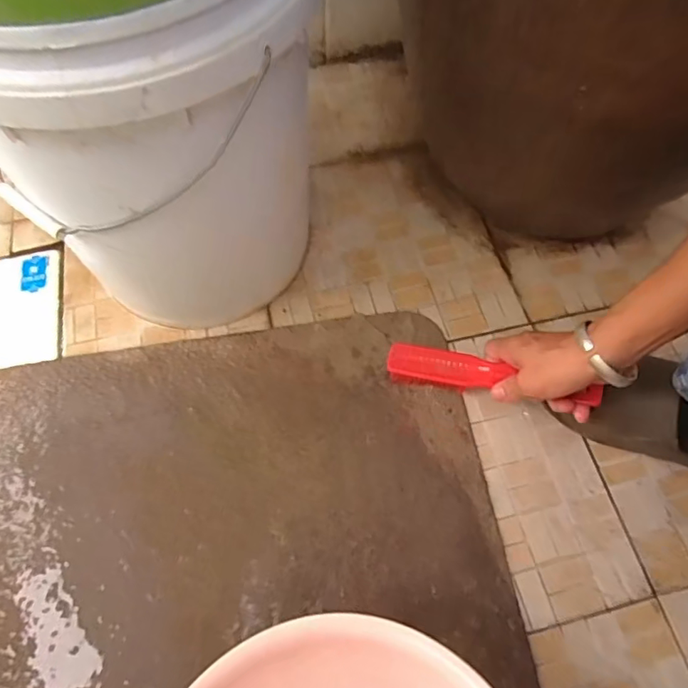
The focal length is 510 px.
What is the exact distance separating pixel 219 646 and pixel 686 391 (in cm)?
44.5

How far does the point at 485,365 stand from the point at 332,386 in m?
0.161

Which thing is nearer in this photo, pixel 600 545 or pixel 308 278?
pixel 600 545

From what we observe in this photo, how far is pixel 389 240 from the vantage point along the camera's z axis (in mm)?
640

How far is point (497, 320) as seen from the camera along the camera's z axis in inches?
23.08

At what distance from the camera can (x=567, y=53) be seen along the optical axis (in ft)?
1.100

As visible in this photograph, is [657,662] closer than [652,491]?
Yes

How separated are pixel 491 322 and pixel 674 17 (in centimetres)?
33.8

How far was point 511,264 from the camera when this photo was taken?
2.037 feet

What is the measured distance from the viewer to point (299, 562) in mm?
477

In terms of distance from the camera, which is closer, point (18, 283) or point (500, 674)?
point (500, 674)

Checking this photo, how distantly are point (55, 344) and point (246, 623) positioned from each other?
0.361m

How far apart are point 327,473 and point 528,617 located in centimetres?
22.4

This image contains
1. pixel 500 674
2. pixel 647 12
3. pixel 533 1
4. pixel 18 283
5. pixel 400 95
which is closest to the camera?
pixel 647 12

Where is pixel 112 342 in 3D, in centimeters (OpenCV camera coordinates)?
(-26.2, -0.2, 57.1)

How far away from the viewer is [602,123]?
0.370 m

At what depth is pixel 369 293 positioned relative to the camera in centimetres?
60.5

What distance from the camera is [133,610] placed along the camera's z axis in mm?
454

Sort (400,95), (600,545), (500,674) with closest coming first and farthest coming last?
(500,674) < (600,545) < (400,95)

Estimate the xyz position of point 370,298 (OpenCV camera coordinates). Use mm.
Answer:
(32, -54, 601)

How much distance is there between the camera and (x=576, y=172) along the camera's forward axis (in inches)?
16.77

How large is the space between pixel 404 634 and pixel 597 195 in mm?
398

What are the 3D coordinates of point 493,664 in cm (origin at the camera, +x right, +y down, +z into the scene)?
(12.7, 27.2, 43.0)
